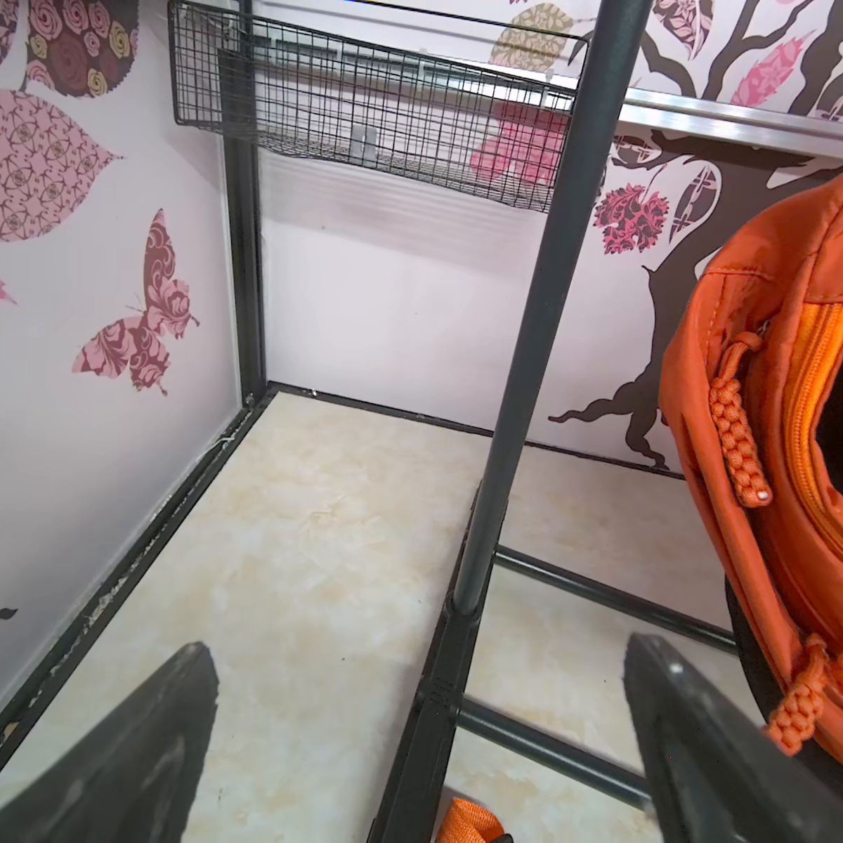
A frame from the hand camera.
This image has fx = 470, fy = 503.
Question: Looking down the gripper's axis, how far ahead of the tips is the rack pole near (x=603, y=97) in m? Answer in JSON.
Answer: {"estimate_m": 0.187}

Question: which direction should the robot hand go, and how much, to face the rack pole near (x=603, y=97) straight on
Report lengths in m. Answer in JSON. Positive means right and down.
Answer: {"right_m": 0.086, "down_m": -0.108}

